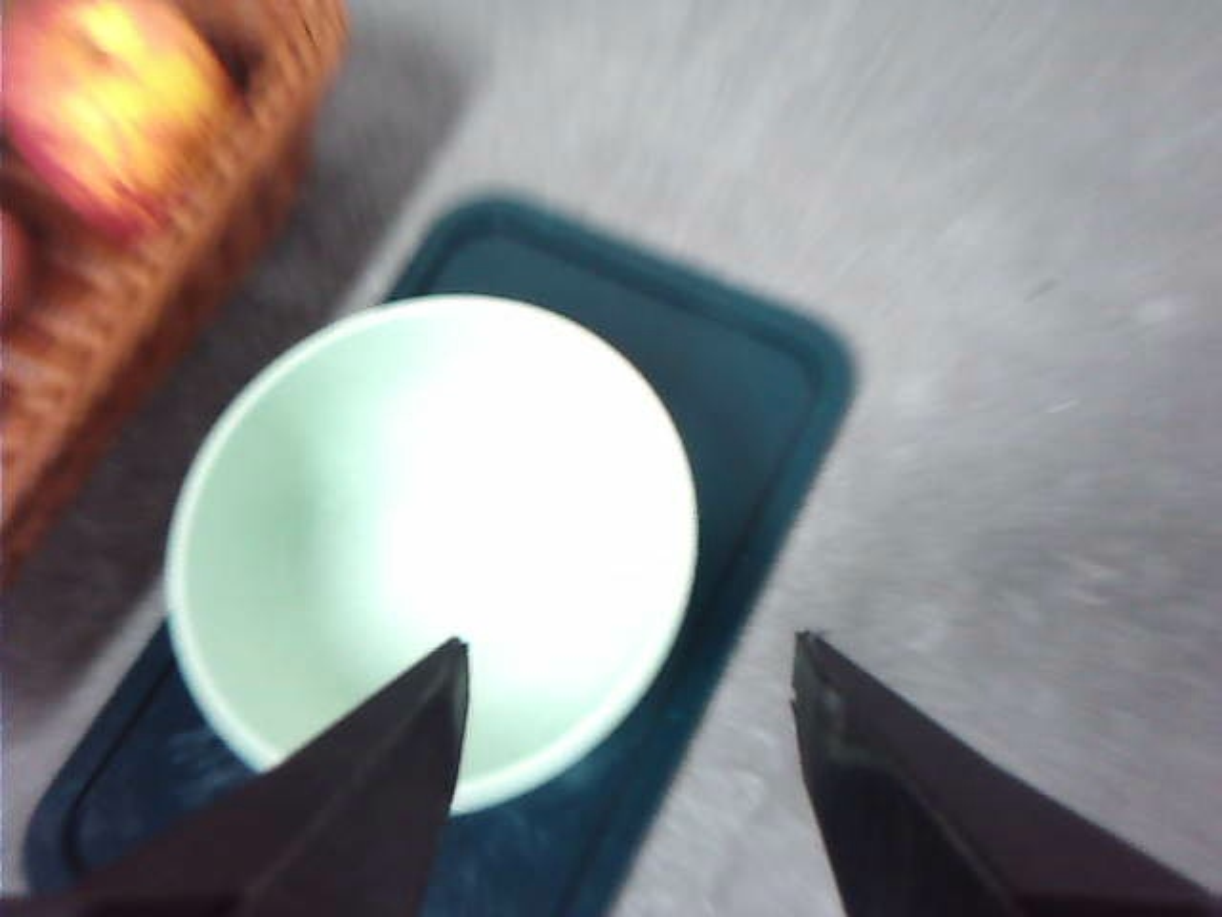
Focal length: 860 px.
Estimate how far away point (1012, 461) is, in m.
0.282
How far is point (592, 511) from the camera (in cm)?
26.3
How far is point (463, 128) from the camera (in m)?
0.344
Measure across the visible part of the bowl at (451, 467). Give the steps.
Physical size ≈ 13.5 cm
Edge pixels: (182, 492), (687, 598)
Size in the image = √((687 − 182)² + (598 − 492)²) = 516 px
